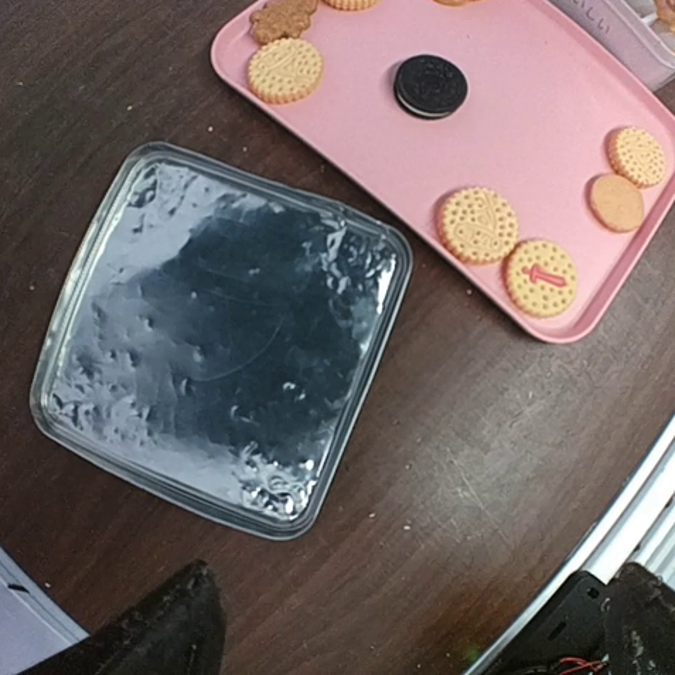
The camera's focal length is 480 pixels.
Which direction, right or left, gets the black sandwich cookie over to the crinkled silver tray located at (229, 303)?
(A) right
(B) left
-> B
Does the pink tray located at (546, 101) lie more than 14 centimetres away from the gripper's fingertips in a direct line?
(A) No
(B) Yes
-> B
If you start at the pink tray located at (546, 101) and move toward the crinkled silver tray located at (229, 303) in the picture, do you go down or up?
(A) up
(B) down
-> B
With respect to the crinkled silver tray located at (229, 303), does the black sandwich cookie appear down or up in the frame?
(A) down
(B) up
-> B
